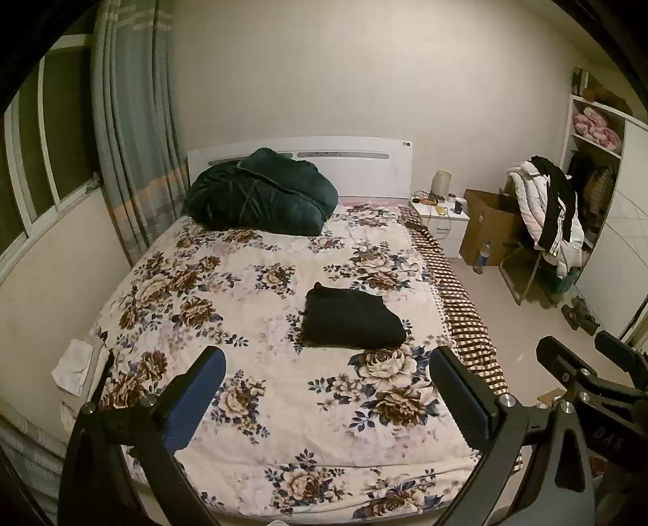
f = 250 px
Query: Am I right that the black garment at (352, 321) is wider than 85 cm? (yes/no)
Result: No
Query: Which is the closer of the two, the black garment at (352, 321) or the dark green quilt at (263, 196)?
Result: The black garment
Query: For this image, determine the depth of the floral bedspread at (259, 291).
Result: 38.9 in
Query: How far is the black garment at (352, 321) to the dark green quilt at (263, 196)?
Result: 33.9 in
